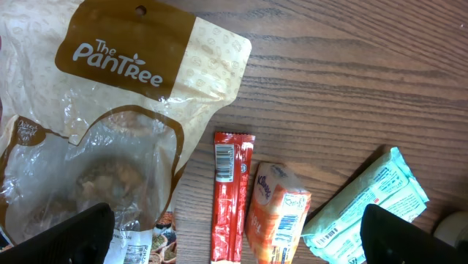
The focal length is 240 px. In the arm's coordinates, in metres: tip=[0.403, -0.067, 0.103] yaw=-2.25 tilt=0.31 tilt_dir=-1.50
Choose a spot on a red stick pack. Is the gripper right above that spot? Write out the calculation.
Red stick pack: at (232, 144)
Going straight down, the gripper lands at: (203, 141)
Offset right in the picture: about 0.023 m
Offset up in the picture: about -0.001 m
Picture right, in the arm's axes = (cos(yaw), sin(yaw)) = (cos(-2.25), sin(-2.25)) = (-0.628, -0.778)
Picture up, in the arm's axes = (-sin(yaw), cos(yaw)) = (0.778, -0.628)
Move = offset right * picture right + offset up * picture up = 0.023 * (-0.628, -0.778) + (-0.001) * (0.778, -0.628) = (-0.015, -0.017) m
New position = tip + move = (0.403, -0.067) + (-0.015, -0.017) = (0.388, -0.084) m
Distance to move = sqrt((-0.015)^2 + (-0.017)^2) = 0.023 m
Lined up (within 0.02 m)? 0.023 >= 0.02, so no
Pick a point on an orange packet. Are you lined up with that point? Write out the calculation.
Orange packet: at (280, 202)
Going straight down, the gripper lands at: (203, 141)
Offset right in the picture: about 0.048 m
Offset up in the picture: about -0.034 m
Picture right, in the arm's axes = (cos(yaw), sin(yaw)) = (cos(-2.25), sin(-2.25)) = (-0.628, -0.778)
Picture up, in the arm's axes = (-sin(yaw), cos(yaw)) = (0.778, -0.628)
Move = offset right * picture right + offset up * picture up = 0.048 * (-0.628, -0.778) + (-0.034) * (0.778, -0.628) = (-0.057, -0.016) m
New position = tip + move = (0.403, -0.067) + (-0.057, -0.016) = (0.346, -0.083) m
Distance to move = sqrt((-0.057)^2 + (-0.016)^2) = 0.059 m
Lined up (within 0.02 m)? 0.059 >= 0.02, so no
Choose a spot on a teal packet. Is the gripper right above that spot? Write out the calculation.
Teal packet: at (385, 187)
Going straight down, the gripper lands at: (203, 141)
Offset right in the picture: about 0.168 m
Offset up in the picture: about -0.048 m
Picture right, in the arm's axes = (cos(yaw), sin(yaw)) = (cos(-2.25), sin(-2.25)) = (-0.628, -0.778)
Picture up, in the arm's axes = (-sin(yaw), cos(yaw)) = (0.778, -0.628)
Move = offset right * picture right + offset up * picture up = 0.168 * (-0.628, -0.778) + (-0.048) * (0.778, -0.628) = (-0.143, -0.101) m
New position = tip + move = (0.403, -0.067) + (-0.143, -0.101) = (0.260, -0.168) m
Distance to move = sqrt((-0.143)^2 + (-0.101)^2) = 0.175 m
Lined up (within 0.02 m)? 0.175 >= 0.02, so no
